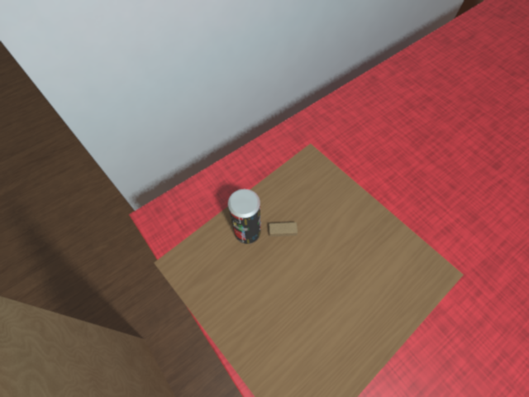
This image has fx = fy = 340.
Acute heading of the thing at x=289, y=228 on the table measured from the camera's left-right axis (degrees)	3°
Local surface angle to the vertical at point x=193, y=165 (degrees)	0°
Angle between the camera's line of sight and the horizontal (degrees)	63°
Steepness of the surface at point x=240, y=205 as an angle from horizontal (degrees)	0°
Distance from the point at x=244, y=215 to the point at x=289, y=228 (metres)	0.144 m
